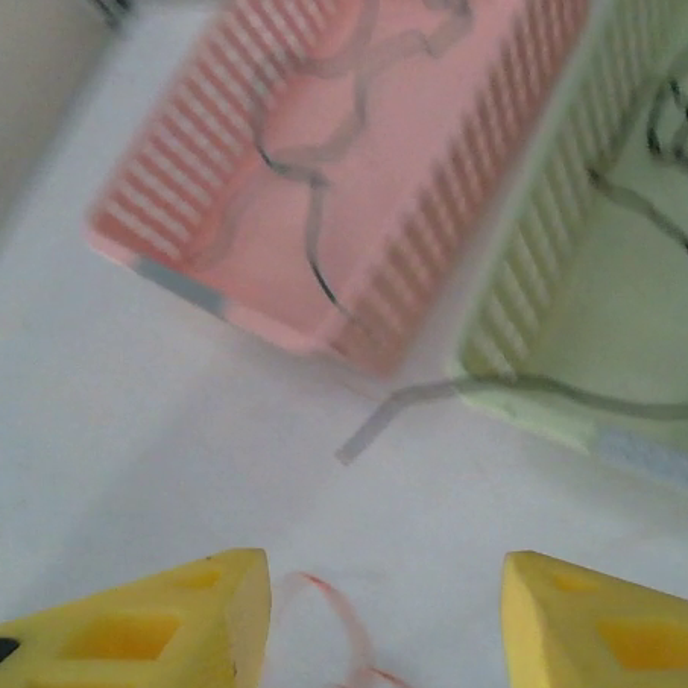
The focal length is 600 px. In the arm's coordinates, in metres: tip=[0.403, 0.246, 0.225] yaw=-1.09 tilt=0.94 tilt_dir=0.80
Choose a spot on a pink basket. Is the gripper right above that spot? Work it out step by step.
Pink basket: pixel (192, 211)
Going straight down, the gripper lands at: (558, 606)
Gap right in the picture: about -0.217 m
Gap up in the picture: about 0.255 m
Picture right, in the arm's axes = (cos(yaw), sin(yaw)) = (cos(-1.09), sin(-1.09)) = (0.462, -0.887)
Picture up, in the arm's axes = (-sin(yaw), cos(yaw)) = (0.887, 0.462)
Move = gap right * picture right + gap up * picture up = -0.217 * (0.462, -0.887) + 0.255 * (0.887, 0.462) = (0.126, 0.310) m
Goal = tip + move = (0.403, 0.246) + (0.126, 0.310) = (0.529, 0.556) m
Length of the move = sqrt(0.126^2 + 0.310^2) = 0.335 m
Lined up (within 0.02 m)? 0.335 >= 0.02, so no
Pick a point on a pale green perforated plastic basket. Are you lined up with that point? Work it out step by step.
Pale green perforated plastic basket: pixel (590, 302)
Going straight down, the gripper lands at: (558, 606)
Gap right in the picture: about 0.032 m
Gap up in the picture: about 0.145 m
Picture right, in the arm's axes = (cos(yaw), sin(yaw)) = (cos(-1.09), sin(-1.09)) = (0.462, -0.887)
Picture up, in the arm's axes = (-sin(yaw), cos(yaw)) = (0.887, 0.462)
Move = gap right * picture right + gap up * picture up = 0.032 * (0.462, -0.887) + 0.145 * (0.887, 0.462) = (0.143, 0.039) m
Goal = tip + move = (0.403, 0.246) + (0.143, 0.039) = (0.546, 0.285) m
Length of the move = sqrt(0.143^2 + 0.039^2) = 0.148 m
Lined up (within 0.02 m)? 0.148 >= 0.02, so no
